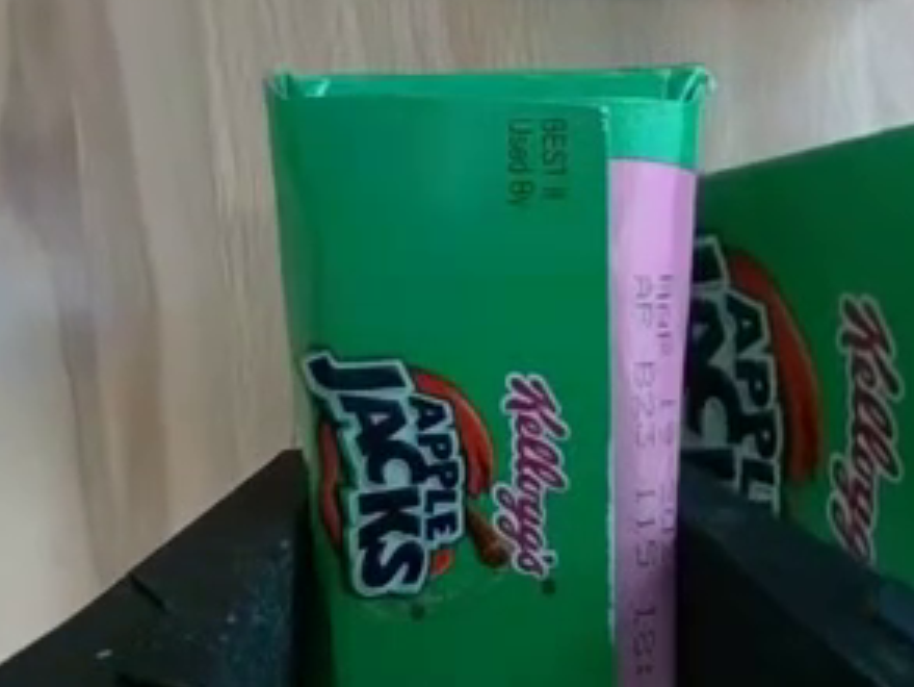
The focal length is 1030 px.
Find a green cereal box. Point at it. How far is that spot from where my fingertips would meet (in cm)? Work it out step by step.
Where the fingertips would meet: pixel (494, 511), depth ≈ 10.9 cm
Green cereal box: pixel (485, 195), depth ≈ 8.6 cm
Forward = object depth - fingertip depth = 8.6 - 10.9 = -2.3 cm
Right of the fingertips ≈ -0.3 cm
Down from the fingertips ≈ -3.0 cm
Straight-line distance = sqrt(forward^2 + right^2 + down^2) = sqrt((-2.3)^2 + (-0.3)^2 + (-3.0)^2) = 3.8 cm
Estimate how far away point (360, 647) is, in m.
0.087
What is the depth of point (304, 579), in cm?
8.8
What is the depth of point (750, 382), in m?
0.135
